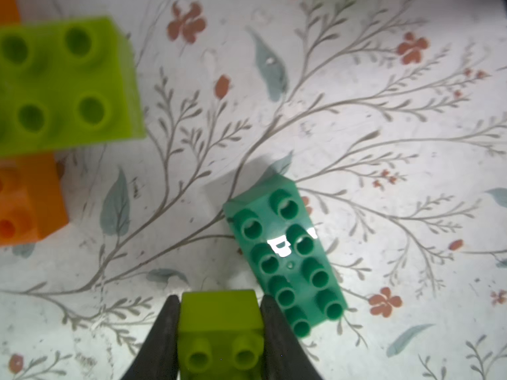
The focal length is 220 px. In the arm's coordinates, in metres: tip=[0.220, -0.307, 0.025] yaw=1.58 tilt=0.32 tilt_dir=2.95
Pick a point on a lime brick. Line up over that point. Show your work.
Lime brick: at (219, 323)
Spot straight below the gripper: (224, 306)
Error right in the image ≈ -0.003 m
Error up in the image ≈ 0.009 m, after correcting for the viewing angle (in raw pixels, the point is below the landing spot)
Image right, in the arm's axes = (cos(yaw), sin(yaw)) = (cos(1.58), sin(1.58)) = (-0.009, 1.000)
Image up, in the arm's axes = (-sin(yaw), cos(yaw)) = (-1.000, -0.009)
Move = error right · image right + error up · image up = -0.003 · (-0.009, 1.000) + 0.009 · (-1.000, -0.009) = (-0.009, -0.003) m
New position = tip + move = (0.220, -0.307) + (-0.009, -0.003) = (0.211, -0.310) m
Distance to move = √((-0.009)² + (-0.003)²) = 0.009 m
Already lined up (within 0.02 m)? 0.009 < 0.02, so yes
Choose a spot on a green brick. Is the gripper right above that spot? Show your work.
Green brick: at (286, 259)
Spot straight below the gripper: (224, 306)
Error right in the image ≈ 0.026 m
Error up in the image ≈ 0.020 m
Image right, in the arm's axes = (cos(yaw), sin(yaw)) = (cos(1.58), sin(1.58)) = (-0.009, 1.000)
Image up, in the arm's axes = (-sin(yaw), cos(yaw)) = (-1.000, -0.009)
Move = error right · image right + error up · image up = 0.026 · (-0.009, 1.000) + 0.020 · (-1.000, -0.009) = (-0.020, 0.026) m
New position = tip + move = (0.220, -0.307) + (-0.020, 0.026) = (0.200, -0.281) m
Distance to move = √((-0.020)² + 0.026²) = 0.033 m
Lined up (within 0.02 m)? 0.033 ≥ 0.02, so no
